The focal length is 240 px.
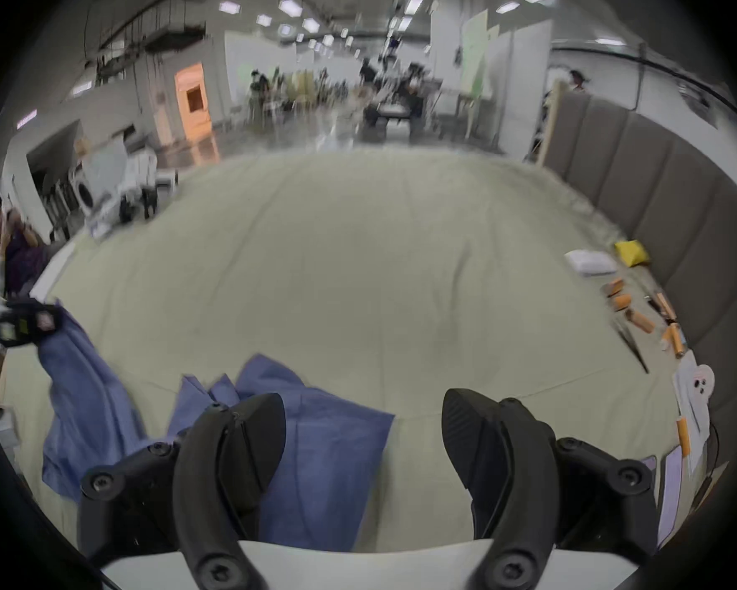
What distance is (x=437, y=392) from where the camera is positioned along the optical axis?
7.40 inches

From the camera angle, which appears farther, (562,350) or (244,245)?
(244,245)

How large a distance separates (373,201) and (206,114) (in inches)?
285.34

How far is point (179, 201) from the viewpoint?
47.8 centimetres

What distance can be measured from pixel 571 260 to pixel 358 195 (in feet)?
1.29

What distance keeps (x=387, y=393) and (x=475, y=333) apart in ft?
0.36

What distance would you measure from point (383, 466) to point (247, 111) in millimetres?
6877

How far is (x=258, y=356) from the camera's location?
207 mm

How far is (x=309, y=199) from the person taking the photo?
41.3 cm

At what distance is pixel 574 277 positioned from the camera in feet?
0.89

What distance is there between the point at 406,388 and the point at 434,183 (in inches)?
16.93

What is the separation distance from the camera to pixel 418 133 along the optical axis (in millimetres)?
2792

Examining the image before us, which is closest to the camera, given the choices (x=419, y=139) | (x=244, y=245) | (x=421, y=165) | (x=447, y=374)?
(x=447, y=374)

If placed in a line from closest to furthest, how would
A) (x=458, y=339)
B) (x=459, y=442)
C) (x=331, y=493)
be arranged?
1. (x=459, y=442)
2. (x=331, y=493)
3. (x=458, y=339)

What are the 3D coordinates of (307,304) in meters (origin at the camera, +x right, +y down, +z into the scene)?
(-0.066, 0.010, 0.251)

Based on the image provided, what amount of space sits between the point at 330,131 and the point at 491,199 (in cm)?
349.9

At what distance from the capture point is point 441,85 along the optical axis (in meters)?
2.46

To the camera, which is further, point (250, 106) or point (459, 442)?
point (250, 106)

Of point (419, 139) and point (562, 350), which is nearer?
point (562, 350)

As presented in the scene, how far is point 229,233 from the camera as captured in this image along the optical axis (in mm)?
351

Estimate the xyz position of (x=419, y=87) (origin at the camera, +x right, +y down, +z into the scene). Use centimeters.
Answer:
(76.0, -304.1, 254.4)

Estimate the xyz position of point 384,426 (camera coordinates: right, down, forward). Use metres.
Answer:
(0.013, 0.103, 0.168)

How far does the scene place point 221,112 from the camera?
13.360 ft
